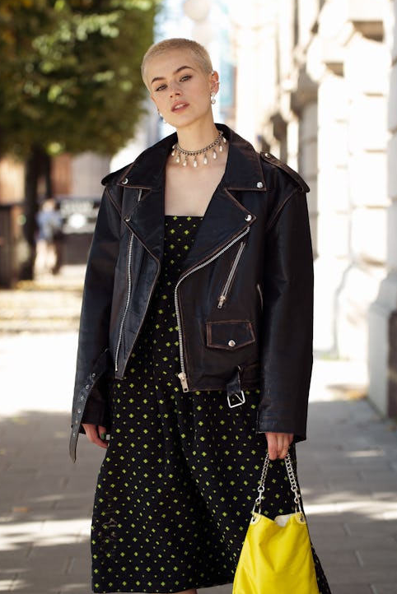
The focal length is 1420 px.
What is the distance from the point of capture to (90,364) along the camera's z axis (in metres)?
3.89

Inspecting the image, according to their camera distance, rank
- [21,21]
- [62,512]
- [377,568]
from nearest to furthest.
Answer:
[377,568], [62,512], [21,21]

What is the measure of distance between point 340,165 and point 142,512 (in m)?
11.6

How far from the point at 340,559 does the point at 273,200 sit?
271 centimetres

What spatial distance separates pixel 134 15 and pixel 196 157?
23890 millimetres

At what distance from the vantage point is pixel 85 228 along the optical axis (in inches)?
1675

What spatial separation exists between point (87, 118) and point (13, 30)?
33.5 feet

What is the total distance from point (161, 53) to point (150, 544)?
4.39 feet

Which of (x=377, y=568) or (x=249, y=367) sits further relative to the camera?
(x=377, y=568)

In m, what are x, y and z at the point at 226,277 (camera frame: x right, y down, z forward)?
(0.07, -0.05, 3.70)

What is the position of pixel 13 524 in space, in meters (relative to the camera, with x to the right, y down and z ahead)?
(-0.90, 1.11, 6.88)

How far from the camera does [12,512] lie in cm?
717

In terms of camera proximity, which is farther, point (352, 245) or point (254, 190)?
point (352, 245)

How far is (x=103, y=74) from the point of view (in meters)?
27.1

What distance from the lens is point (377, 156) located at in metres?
12.4

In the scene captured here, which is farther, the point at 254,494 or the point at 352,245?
the point at 352,245

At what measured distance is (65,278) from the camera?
114 feet

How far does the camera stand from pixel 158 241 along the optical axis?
12.3ft

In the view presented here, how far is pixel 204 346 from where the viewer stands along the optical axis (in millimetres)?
3699

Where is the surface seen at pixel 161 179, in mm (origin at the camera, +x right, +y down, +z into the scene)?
(-102, -320, 3875)

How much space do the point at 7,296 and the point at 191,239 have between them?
2318 cm

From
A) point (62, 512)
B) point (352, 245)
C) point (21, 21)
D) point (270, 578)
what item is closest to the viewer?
point (270, 578)

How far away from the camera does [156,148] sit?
3.96 metres
